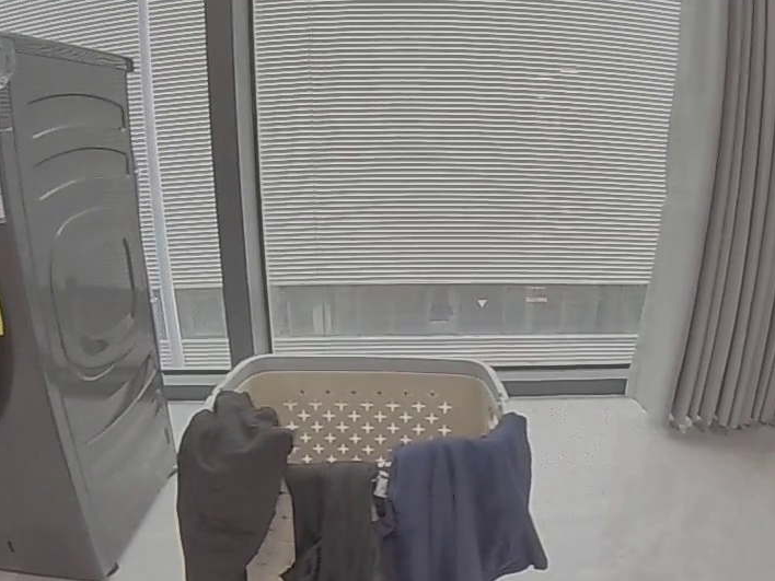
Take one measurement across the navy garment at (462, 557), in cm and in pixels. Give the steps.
Physical span: about 18.6 cm
Edge pixels: (387, 569), (541, 545)
Apparent span = sqrt((541 - 387)^2 + (569 - 545)^2) = 156 px
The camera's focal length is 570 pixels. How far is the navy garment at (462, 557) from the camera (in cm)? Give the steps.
Depth = focal length * physical span / apparent span = 570 * 18.6 / 156 = 68.0 cm
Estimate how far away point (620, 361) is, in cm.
155.5
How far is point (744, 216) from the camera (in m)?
1.089
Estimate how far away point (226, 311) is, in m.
1.337
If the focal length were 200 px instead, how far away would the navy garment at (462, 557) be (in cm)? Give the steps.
Depth = focal length * physical span / apparent span = 200 * 18.6 / 156 = 23.8 cm
